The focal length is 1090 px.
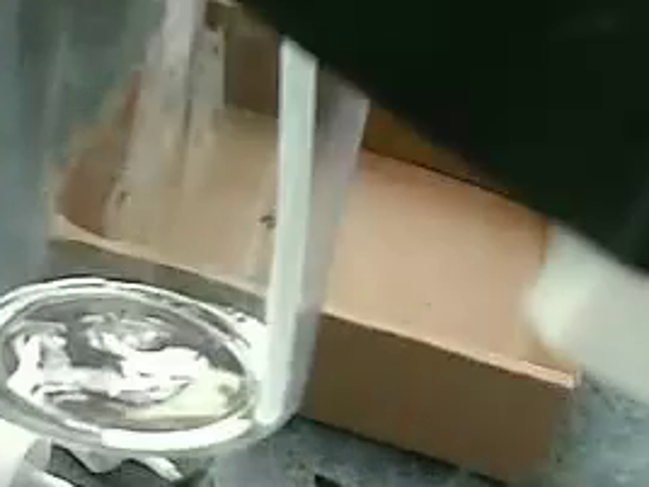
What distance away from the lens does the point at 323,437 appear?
309mm

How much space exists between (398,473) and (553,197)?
0.249 metres

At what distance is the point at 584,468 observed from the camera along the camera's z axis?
1.086 ft

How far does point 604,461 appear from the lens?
13.22 inches

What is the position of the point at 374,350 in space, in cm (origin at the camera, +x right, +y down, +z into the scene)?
(1.3, 2.8, 28.4)

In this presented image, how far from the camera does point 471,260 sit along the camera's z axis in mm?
399

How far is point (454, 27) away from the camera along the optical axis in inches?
2.62

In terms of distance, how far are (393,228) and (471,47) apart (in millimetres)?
338

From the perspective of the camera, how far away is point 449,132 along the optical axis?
6.9 cm

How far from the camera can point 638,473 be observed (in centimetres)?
33.5

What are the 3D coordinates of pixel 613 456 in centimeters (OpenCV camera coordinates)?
(8.9, 6.6, 33.8)

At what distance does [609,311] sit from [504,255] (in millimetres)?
342

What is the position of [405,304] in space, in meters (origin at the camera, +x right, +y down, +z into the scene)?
(0.028, 0.021, 0.372)

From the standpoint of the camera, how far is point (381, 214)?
40.9 centimetres

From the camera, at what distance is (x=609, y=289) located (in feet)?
0.226
